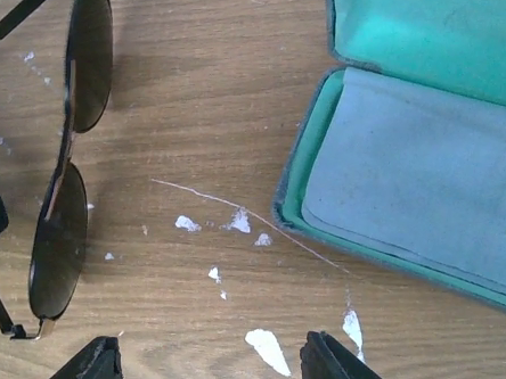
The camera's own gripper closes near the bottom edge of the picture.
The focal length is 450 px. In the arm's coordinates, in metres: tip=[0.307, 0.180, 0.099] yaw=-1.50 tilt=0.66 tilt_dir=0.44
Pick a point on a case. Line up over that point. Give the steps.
Case: at (430, 165)
Going straight down, the gripper lands at: (271, 320)
Gap right in the image ~ 0.062 m
Gap up in the image ~ 0.059 m
Image right, in the arm's axes = (cos(yaw), sin(yaw)) = (cos(-1.50), sin(-1.50)) = (0.071, -0.997)
Image up, in the arm's axes = (-sin(yaw), cos(yaw)) = (0.997, 0.071)
Move = gap right * image right + gap up * image up = 0.062 * (0.071, -0.997) + 0.059 * (0.997, 0.071) = (0.063, -0.058) m
Goal = tip + move = (0.307, 0.180) + (0.063, -0.058) = (0.370, 0.122) m
Length of the move = sqrt(0.063**2 + (-0.058)**2) = 0.086 m
Lined up before moving (within 0.02 m)? 0.086 >= 0.02, so no
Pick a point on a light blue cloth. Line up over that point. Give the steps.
Light blue cloth: at (448, 182)
Going straight down, the gripper lands at: (271, 320)
Gap right in the image ~ 0.068 m
Gap up in the image ~ 0.052 m
Image right, in the arm's axes = (cos(yaw), sin(yaw)) = (cos(-1.50), sin(-1.50)) = (0.071, -0.997)
Image up, in the arm's axes = (-sin(yaw), cos(yaw)) = (0.997, 0.071)
Move = gap right * image right + gap up * image up = 0.068 * (0.071, -0.997) + 0.052 * (0.997, 0.071) = (0.057, -0.064) m
Goal = tip + move = (0.307, 0.180) + (0.057, -0.064) = (0.364, 0.116) m
Length of the move = sqrt(0.057**2 + (-0.064)**2) = 0.086 m
Lined up before moving (within 0.02 m)? 0.086 >= 0.02, so no
